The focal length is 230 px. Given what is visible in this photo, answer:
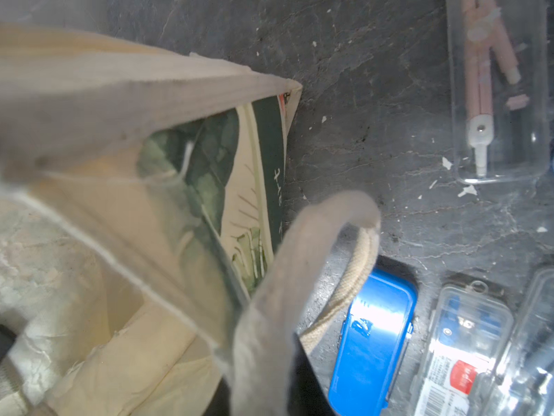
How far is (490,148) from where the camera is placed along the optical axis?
0.168 metres

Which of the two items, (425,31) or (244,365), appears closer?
(244,365)

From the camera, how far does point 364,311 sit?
22.3 cm

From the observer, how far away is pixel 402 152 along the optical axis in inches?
7.84

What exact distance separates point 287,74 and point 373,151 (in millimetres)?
122

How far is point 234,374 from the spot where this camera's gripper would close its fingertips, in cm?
3.2

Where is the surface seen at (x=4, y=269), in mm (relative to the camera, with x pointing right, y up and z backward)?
(-187, -39, -157)

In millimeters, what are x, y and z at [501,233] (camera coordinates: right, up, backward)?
(163, -18, -170)

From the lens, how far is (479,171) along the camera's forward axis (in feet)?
0.567

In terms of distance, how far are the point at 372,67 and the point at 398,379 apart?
27.1cm

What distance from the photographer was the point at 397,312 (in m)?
0.207

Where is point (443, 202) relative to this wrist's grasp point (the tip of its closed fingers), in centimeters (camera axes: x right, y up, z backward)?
(13.4, 5.5, -9.2)

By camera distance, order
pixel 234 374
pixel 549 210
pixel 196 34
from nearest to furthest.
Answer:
pixel 234 374 < pixel 549 210 < pixel 196 34

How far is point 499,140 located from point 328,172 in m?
0.128

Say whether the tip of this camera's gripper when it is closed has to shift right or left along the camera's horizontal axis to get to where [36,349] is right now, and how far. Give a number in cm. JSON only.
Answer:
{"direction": "left", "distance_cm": 17.5}

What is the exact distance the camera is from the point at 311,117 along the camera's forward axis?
0.243m

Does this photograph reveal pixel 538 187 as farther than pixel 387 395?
No

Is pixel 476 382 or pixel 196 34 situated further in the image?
pixel 196 34

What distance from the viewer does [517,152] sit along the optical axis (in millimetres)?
160

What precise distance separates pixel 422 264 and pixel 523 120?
117 mm

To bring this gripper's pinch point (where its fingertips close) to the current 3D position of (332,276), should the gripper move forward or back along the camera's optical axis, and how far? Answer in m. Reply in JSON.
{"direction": "forward", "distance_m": 0.156}

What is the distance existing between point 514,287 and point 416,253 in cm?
6.3

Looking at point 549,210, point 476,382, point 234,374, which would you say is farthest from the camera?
point 476,382

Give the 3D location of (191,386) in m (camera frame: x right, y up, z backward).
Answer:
(-0.066, -0.129, -0.181)

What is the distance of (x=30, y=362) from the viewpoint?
0.167m

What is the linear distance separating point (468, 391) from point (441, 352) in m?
0.031

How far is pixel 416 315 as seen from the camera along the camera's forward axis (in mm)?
209
